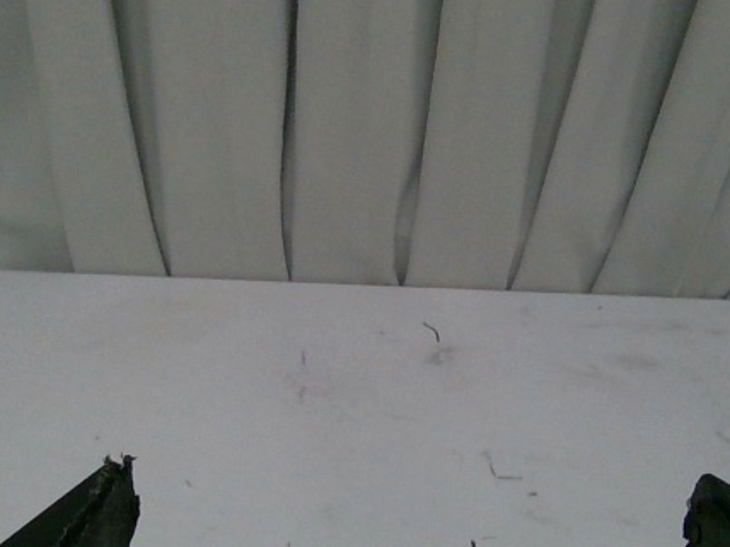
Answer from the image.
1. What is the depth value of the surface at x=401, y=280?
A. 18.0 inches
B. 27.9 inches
B.
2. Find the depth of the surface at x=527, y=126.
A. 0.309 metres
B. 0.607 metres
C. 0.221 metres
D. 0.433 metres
B.
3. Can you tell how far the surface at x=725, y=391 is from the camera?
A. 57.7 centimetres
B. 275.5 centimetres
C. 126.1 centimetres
A.
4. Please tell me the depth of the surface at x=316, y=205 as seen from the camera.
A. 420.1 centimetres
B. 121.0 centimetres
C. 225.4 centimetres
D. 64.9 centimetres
D.
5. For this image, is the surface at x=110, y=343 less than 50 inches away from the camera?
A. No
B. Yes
B.
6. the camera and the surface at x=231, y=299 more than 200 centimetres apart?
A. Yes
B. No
B.
